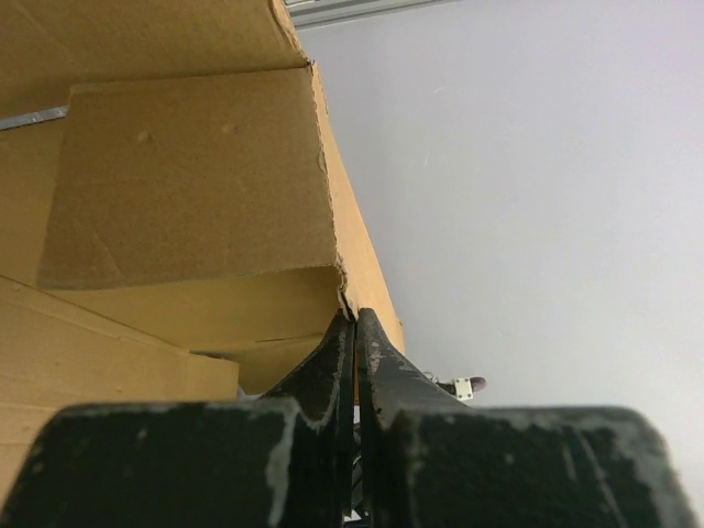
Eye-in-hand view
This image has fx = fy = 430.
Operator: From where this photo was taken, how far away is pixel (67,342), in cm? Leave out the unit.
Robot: 23.3
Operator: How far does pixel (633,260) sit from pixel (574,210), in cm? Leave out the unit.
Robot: 12.6
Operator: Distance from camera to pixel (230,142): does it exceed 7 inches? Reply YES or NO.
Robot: NO
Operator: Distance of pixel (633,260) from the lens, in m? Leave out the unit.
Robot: 0.706
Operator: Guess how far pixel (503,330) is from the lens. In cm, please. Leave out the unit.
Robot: 75.1
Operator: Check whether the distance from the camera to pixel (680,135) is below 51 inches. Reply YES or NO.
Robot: YES
